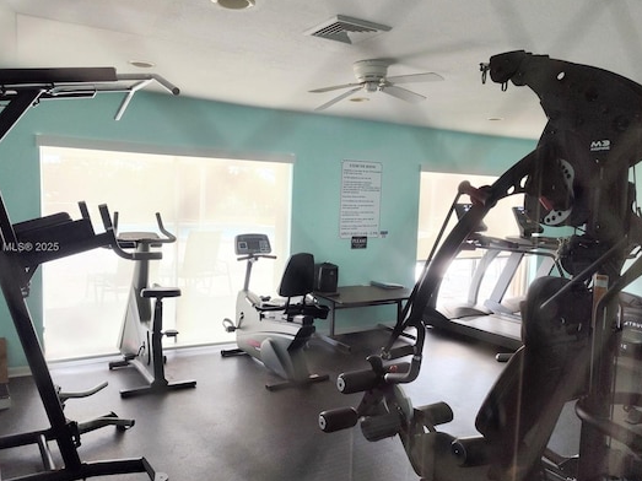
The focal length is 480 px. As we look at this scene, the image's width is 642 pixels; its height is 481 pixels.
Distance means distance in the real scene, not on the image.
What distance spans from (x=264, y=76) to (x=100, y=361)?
2.68 metres

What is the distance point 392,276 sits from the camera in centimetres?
550

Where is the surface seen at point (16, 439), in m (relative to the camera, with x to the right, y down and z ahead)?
(-1.54, 1.01, 2.32)

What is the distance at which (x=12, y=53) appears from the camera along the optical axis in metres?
2.76

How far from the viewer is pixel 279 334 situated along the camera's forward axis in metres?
3.76

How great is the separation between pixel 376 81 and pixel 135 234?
2.01 metres

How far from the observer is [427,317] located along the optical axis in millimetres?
1583

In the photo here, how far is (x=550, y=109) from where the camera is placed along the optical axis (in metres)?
1.48

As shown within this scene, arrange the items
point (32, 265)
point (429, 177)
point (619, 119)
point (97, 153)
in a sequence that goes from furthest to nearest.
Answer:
point (429, 177)
point (97, 153)
point (32, 265)
point (619, 119)

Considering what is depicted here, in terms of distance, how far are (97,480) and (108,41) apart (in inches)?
90.5

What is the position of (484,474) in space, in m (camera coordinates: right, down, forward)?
(0.54, 0.77, 1.60)

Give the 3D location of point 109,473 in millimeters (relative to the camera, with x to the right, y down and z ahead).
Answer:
(-1012, 1114, 2214)

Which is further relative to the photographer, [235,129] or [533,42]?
[235,129]

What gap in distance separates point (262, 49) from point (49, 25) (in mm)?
1086

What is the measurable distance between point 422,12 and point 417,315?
55.4 inches

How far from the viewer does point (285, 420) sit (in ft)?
9.94

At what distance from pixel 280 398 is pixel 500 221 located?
4745mm

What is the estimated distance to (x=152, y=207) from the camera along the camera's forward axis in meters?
4.16

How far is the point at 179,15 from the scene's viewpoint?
2.20 meters

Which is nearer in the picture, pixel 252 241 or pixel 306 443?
pixel 306 443

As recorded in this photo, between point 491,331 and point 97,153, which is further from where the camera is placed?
point 491,331

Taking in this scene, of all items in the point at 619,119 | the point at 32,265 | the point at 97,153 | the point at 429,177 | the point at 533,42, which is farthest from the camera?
the point at 429,177

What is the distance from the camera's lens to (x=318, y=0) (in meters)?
2.02
